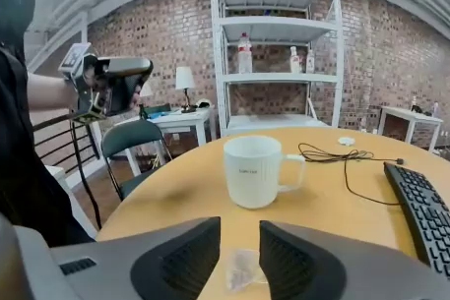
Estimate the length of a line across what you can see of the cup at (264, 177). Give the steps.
True span ≈ 11.6 cm
Edges: (264, 136), (264, 207)
Apparent span = 207 - 136 = 71 px
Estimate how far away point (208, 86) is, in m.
1.630
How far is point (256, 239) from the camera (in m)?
0.176
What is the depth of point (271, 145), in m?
0.240
